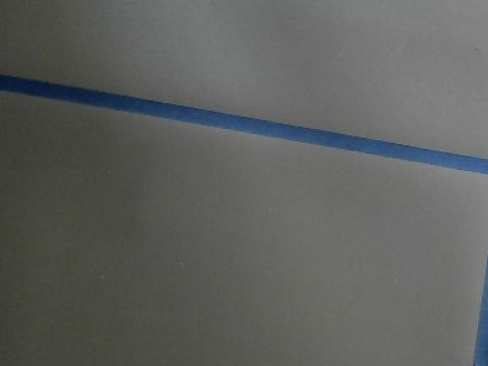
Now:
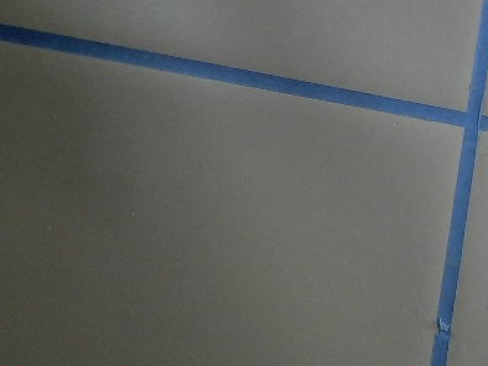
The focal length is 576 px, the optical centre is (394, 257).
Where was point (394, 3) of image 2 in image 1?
[430, 58]
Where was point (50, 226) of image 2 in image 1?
[103, 275]
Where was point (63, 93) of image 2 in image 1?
[117, 149]
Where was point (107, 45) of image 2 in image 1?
[158, 103]
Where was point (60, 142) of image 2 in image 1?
[113, 195]
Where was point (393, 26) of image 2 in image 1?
[429, 80]
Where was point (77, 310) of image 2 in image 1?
[127, 357]
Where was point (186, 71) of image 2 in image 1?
[232, 126]
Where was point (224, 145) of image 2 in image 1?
[268, 197]
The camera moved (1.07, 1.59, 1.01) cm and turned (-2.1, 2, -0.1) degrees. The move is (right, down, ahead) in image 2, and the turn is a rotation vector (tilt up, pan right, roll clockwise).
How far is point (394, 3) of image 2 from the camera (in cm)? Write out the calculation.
Same point in image 1: (430, 58)
Lens distortion: small
Without the rotation = (430, 58) rotated by (2.1, -2, 0.1) degrees = (411, 34)
Disparity in y = 34 - 3 = 31 px
Pixels from centre = 34 - 257 = -223 px
Depth = (focal length × move down - pixels from centre × move ahead) / disparity = (576 × 1.59 - (-223) × 1.01) / 31 = (915.84 - (-225.23)) / 31 = 1141.07 / 31 = 36.8 cm
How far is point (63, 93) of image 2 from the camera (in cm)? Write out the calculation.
Same point in image 1: (117, 149)
Lens distortion: small
Without the rotation = (117, 149) rotated by (2.1, -2, 0.1) degrees = (90, 124)
Disparity in y = 124 - 93 = 31 px
Pixels from centre = 124 - 257 = -133 px
Depth = (focal length × move down - pixels from centre × move ahead) / disparity = (576 × 1.59 - (-133) × 1.01) / 31 = (915.84 - (-134.33)) / 31 = 1050.17 / 31 = 33.9 cm
